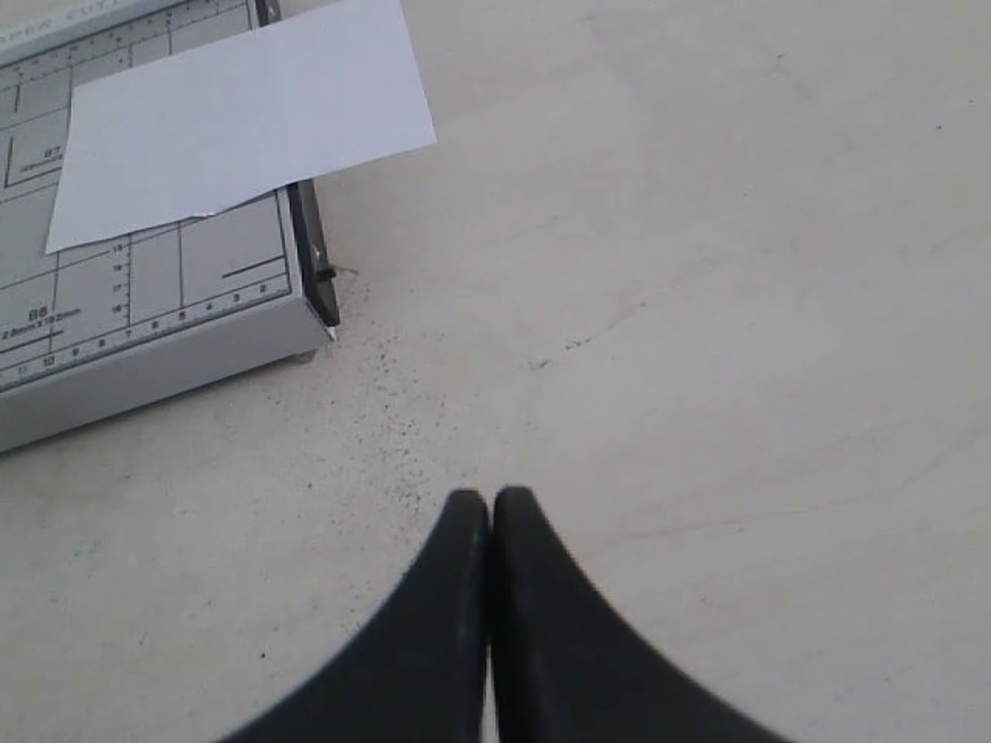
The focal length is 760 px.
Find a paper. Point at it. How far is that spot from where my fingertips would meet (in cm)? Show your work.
Where the fingertips would meet: pixel (490, 542), depth ≈ 12.0 cm
Paper: pixel (188, 135), depth ≈ 32.8 cm
Ahead = object depth - fingertip depth = 32.8 - 12.0 = 20.8 cm
Right of the fingertips ≈ -13.0 cm
Down from the fingertips ≈ -11.9 cm
Total distance = √(ahead² + right² + down²) = √(20.8² + (-13.0)² + (-11.9)²) = 27.3 cm
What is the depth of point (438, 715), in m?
0.062
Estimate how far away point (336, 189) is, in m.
0.347
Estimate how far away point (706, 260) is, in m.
0.286
